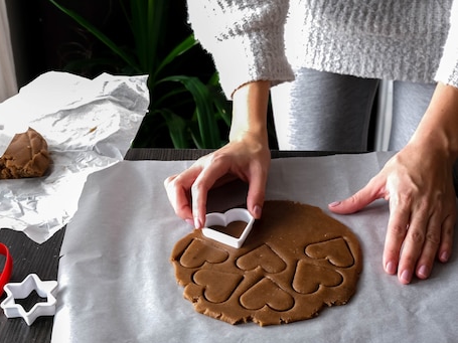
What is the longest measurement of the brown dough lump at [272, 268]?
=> About 8.4 inches.
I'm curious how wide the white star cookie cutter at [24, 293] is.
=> About 2.4 inches.
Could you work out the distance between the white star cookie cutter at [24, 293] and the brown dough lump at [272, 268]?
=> About 11.2 inches.
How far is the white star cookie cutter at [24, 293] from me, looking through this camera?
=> About 45.8 inches.
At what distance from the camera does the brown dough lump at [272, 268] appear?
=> About 46.4 inches.
